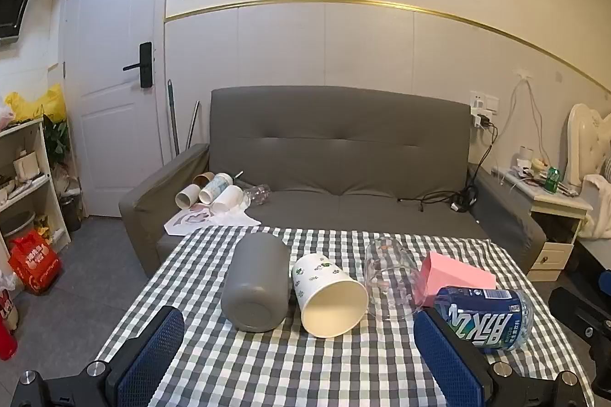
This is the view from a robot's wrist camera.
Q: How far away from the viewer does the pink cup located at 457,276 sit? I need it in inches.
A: 11.2 inches
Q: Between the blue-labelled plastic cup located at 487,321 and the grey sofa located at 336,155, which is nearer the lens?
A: the blue-labelled plastic cup
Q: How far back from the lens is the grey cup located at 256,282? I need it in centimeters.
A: 26.8 centimeters
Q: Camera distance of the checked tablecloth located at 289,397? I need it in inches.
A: 8.7 inches
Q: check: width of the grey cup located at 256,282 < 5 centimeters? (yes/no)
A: no
